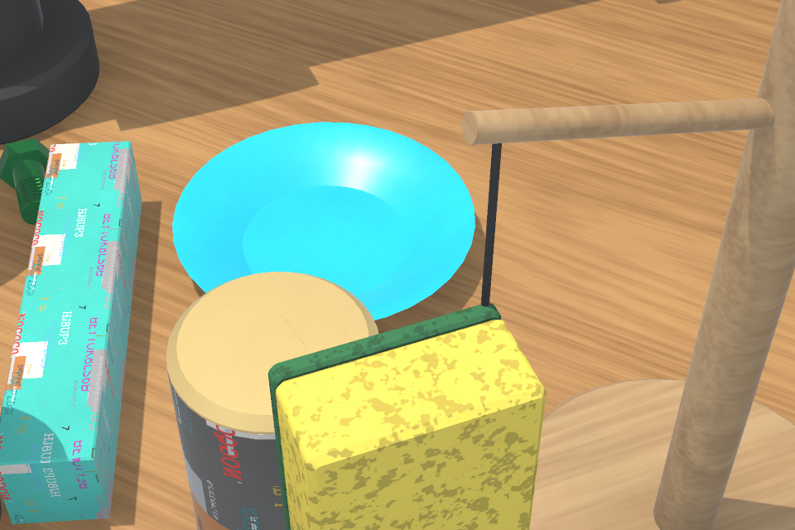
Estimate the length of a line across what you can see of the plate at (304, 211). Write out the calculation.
Actual size: about 14.5 cm
Edges: (182, 191), (472, 239)
Size in pixels = sqrt((472 - 182)^2 + (239 - 191)^2) = 294 px
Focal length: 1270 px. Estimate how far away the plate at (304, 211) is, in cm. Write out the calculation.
Distance from the camera = focal length * actual size / size in pixels = 1270 * 14.5 / 294 = 62.6 cm
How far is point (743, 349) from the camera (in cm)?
41.4
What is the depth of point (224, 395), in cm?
42.1
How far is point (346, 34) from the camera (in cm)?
75.9
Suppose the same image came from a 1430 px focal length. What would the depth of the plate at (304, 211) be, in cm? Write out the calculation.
Distance from the camera = focal length * actual size / size in pixels = 1430 * 14.5 / 294 = 70.5 cm
